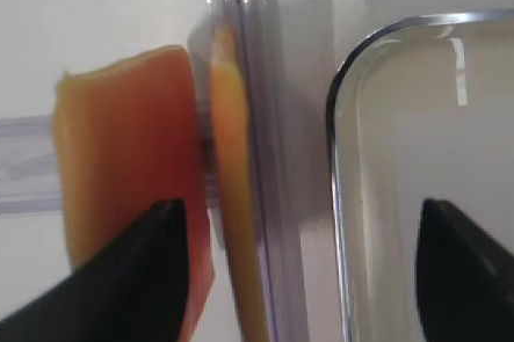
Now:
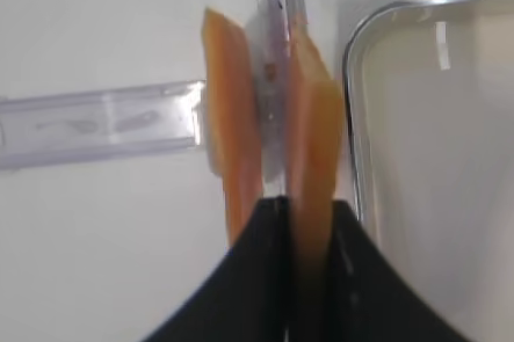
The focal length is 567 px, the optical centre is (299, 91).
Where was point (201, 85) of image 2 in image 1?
hidden
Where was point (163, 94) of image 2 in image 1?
hidden
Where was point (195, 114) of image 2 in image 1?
hidden
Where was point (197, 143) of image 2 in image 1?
hidden
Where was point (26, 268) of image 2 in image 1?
out of view
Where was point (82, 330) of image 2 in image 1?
out of view
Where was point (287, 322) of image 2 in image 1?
on the gripper
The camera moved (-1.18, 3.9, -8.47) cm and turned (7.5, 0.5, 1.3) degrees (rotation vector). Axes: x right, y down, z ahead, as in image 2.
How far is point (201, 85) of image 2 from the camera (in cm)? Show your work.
In image 1: hidden, so can't triangulate
Depth ≈ 27.7 cm
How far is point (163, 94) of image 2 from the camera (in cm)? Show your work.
In image 1: hidden, so can't triangulate
Depth ≈ 27.8 cm
